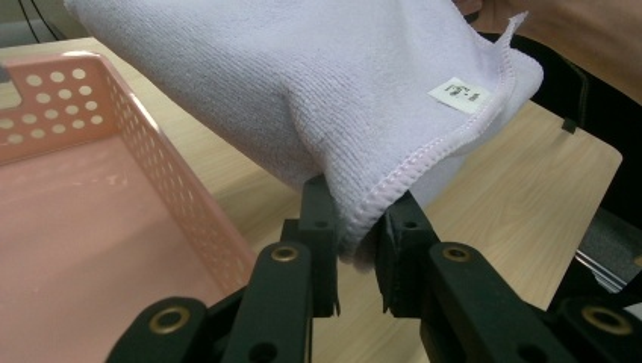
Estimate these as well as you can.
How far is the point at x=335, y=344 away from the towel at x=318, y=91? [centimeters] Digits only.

20.6

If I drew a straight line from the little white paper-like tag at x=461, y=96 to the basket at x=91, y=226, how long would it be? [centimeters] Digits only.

28.3

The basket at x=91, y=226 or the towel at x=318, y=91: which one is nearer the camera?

towel

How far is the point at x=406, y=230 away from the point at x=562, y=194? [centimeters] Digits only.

44.7

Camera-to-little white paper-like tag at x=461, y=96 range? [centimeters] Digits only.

11.9

